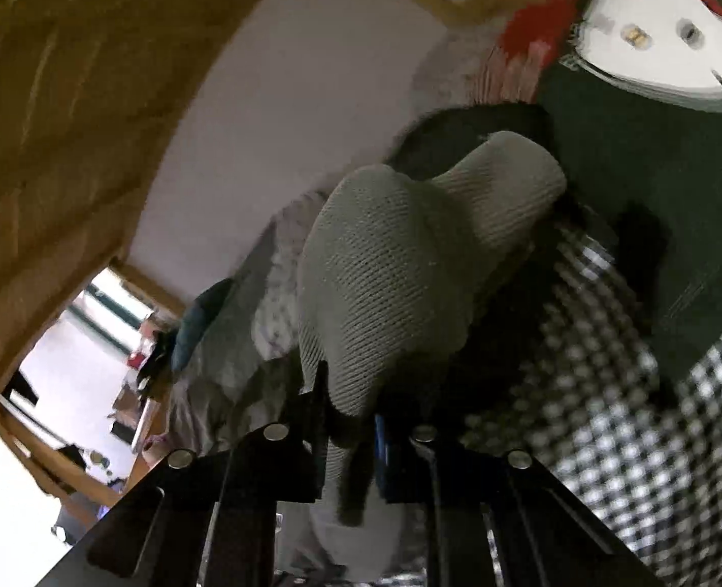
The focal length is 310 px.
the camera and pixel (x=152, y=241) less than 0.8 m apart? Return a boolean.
false
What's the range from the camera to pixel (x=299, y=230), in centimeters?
About 118 cm.
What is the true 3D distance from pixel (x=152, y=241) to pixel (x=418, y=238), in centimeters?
That's roughly 174 cm.
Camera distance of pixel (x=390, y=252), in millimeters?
It's roughly 98 mm from the lens.
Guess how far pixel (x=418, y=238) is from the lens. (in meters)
Close to 0.10 m.
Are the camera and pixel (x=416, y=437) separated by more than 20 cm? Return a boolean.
false
